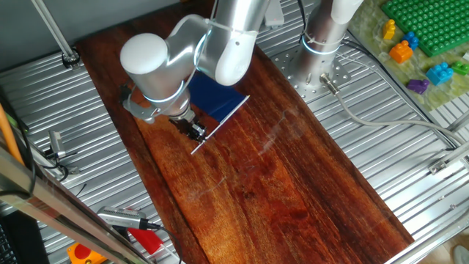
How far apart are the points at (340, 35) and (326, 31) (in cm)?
5.2
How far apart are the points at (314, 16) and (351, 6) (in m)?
0.120
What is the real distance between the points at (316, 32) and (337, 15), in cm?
9.6
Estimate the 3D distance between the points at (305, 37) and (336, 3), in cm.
19.8
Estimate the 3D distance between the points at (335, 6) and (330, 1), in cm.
2.2
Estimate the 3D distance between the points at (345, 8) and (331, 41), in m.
0.136
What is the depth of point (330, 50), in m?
1.069
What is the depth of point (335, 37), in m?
1.015
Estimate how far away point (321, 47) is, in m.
1.054
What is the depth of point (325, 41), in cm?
102.9
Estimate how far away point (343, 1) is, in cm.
87.6
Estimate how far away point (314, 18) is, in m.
1.002
